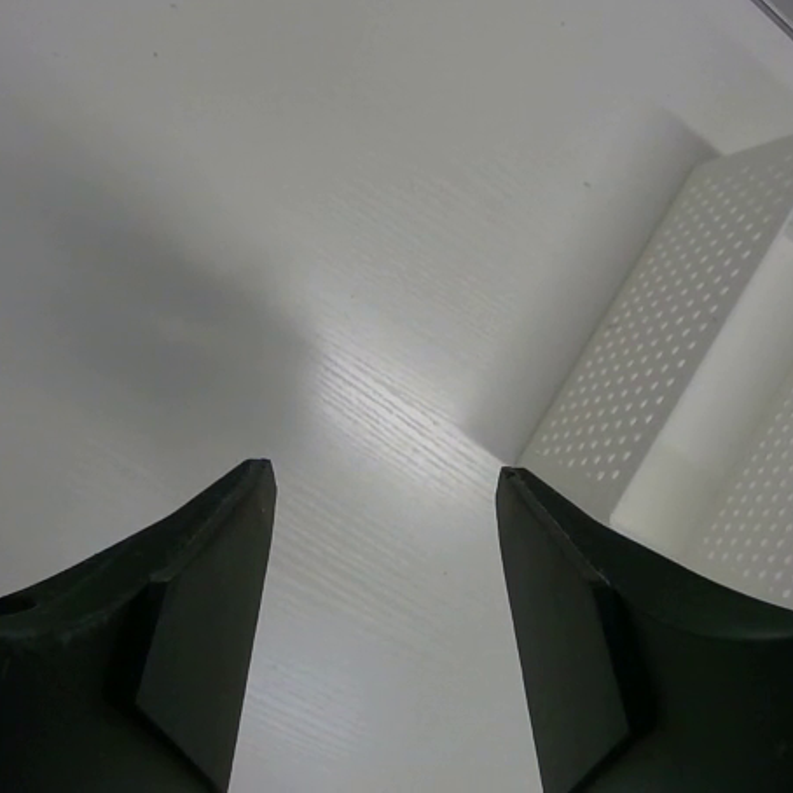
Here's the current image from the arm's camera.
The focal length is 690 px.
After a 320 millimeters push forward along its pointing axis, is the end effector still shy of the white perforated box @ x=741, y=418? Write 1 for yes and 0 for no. 0
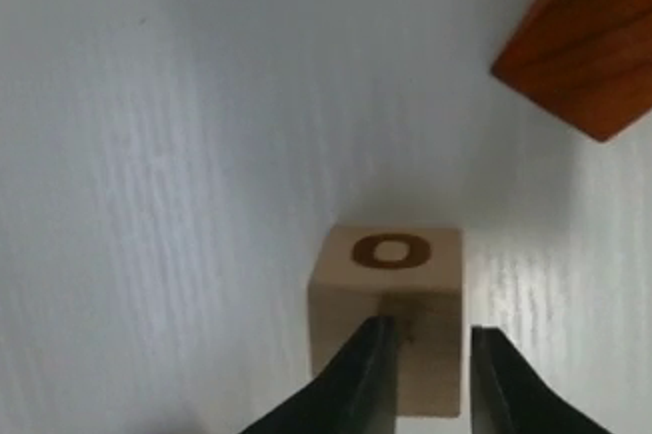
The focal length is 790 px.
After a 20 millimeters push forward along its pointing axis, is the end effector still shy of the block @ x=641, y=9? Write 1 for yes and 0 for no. 1
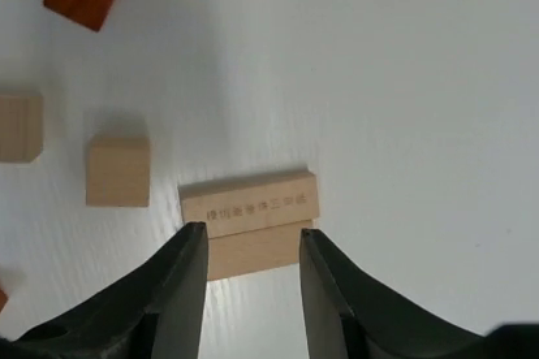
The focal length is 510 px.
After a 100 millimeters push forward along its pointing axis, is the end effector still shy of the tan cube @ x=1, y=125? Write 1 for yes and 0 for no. 0
